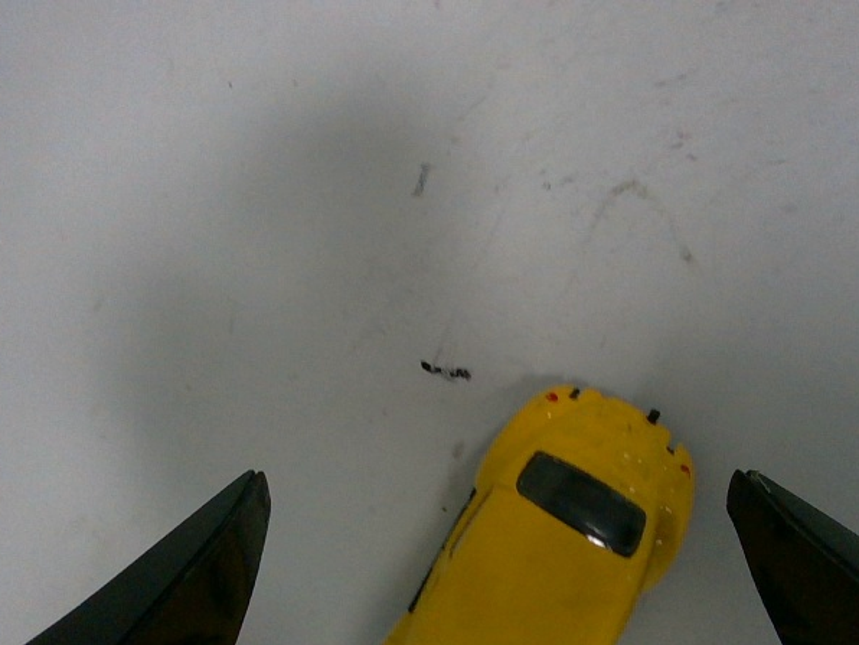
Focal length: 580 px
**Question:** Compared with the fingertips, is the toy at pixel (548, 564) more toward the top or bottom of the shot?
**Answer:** Bottom.

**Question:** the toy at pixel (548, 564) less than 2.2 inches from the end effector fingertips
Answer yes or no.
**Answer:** Yes.

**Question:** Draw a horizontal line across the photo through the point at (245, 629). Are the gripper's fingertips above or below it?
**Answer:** Above.

